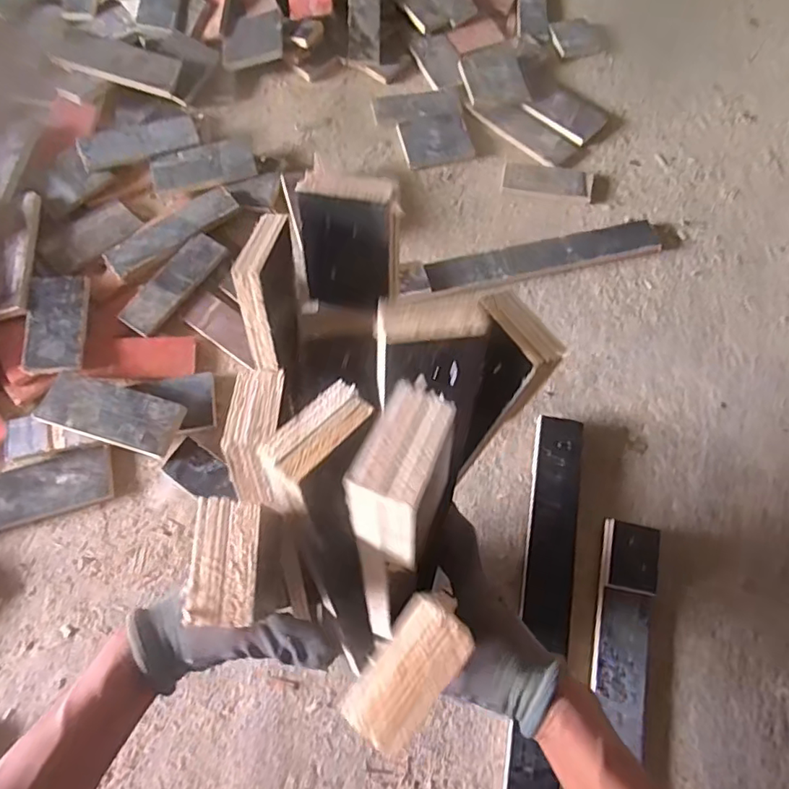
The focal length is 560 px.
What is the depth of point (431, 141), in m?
0.81
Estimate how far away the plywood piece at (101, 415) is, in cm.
62.4
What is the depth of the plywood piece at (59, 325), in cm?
67.0
